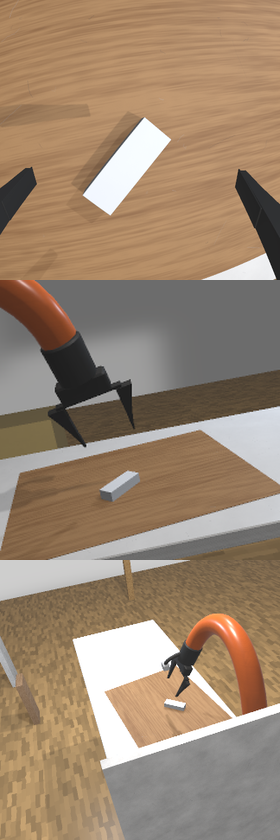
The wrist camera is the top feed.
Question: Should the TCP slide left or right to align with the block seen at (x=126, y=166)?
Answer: left

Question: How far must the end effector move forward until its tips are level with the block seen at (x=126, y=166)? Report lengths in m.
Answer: 0.079

